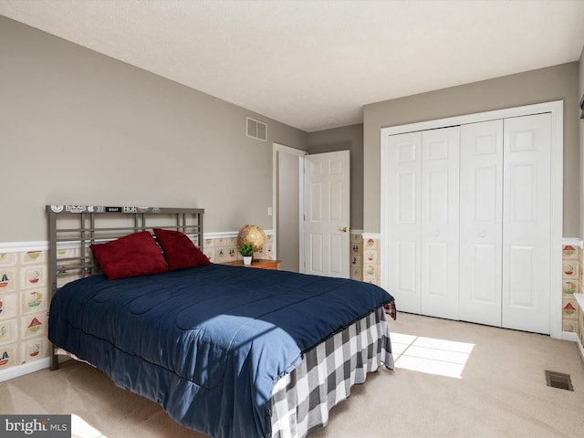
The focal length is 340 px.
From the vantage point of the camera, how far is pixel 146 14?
238cm

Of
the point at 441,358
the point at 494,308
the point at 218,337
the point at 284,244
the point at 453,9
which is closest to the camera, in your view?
the point at 218,337

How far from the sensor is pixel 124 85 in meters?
3.12

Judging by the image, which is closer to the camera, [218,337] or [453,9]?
[218,337]

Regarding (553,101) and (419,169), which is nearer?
(553,101)

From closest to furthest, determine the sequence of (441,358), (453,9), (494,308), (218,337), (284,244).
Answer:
(218,337) < (453,9) < (441,358) < (494,308) < (284,244)

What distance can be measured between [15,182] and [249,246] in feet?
7.24

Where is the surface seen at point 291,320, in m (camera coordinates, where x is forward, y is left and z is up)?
(1.66, 0.00, -0.49)

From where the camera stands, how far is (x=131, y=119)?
318 centimetres

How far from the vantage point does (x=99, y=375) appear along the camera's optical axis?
245 centimetres

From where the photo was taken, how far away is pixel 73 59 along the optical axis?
2.78 meters

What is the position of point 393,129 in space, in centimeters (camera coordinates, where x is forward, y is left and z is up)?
(411, -122, 107)

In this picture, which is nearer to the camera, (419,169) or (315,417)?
(315,417)

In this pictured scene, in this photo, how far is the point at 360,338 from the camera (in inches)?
89.0

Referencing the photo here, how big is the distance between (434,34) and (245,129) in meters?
2.47

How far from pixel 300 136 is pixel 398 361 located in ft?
12.3

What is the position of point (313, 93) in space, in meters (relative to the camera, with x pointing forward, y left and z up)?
(3.90, -0.24, 1.42)

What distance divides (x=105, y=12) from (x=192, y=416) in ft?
8.48

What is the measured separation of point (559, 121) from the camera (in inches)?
126

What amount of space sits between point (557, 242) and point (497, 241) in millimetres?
487

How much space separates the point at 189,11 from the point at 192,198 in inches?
74.0

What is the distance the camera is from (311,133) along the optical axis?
5621mm

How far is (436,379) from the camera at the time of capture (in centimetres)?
240
